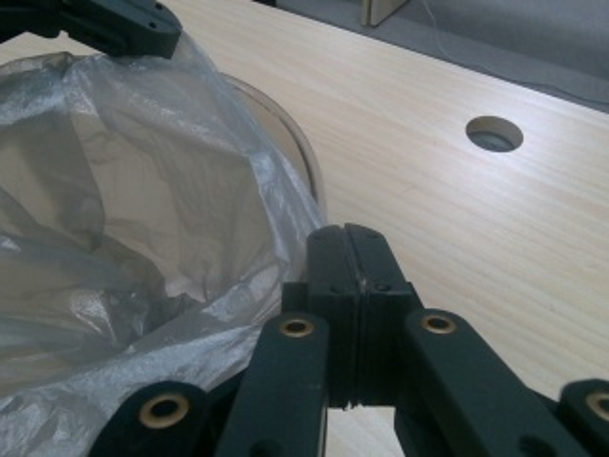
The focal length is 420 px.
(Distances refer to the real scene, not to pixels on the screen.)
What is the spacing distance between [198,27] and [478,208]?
1.316ft

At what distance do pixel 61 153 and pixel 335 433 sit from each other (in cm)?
19.6

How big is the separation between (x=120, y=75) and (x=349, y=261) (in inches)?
5.09

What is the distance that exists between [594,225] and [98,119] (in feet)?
1.099

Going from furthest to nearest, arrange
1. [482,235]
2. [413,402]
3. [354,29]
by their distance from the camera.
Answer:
[354,29]
[482,235]
[413,402]

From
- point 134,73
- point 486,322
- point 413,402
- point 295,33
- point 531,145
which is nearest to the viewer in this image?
point 413,402

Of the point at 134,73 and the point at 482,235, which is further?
the point at 482,235

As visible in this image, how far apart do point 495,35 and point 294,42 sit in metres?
1.597

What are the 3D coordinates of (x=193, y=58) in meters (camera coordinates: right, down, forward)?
(-0.046, -0.071, 0.171)

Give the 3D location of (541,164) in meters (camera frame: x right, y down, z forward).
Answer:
(0.201, -0.054, 0.349)

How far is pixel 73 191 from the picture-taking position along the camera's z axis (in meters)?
0.179

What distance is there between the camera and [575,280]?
0.281 m

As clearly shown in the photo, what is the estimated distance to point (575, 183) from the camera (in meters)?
0.335

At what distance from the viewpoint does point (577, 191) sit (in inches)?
12.95

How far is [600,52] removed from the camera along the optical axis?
162.2cm

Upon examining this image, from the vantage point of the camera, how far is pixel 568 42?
1673 millimetres

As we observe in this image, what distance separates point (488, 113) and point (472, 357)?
0.384 metres

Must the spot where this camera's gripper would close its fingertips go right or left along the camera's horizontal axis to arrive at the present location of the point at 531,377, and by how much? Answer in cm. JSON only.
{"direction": "right", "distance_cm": 12.6}

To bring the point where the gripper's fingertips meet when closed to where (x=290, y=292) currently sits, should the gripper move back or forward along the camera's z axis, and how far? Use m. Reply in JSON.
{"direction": "back", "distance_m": 0.027}

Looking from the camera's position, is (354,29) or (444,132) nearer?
(444,132)

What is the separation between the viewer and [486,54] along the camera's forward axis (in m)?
1.634

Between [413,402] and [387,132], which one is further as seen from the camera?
[387,132]

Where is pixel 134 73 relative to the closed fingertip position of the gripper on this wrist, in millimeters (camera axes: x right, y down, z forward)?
(-77, -69, 52)

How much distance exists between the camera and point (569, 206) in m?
0.320

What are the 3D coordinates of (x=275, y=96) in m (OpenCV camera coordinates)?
(-0.030, -0.134, 0.419)

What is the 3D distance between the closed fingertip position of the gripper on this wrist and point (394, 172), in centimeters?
25.1

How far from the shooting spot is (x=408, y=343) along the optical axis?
6.9 cm
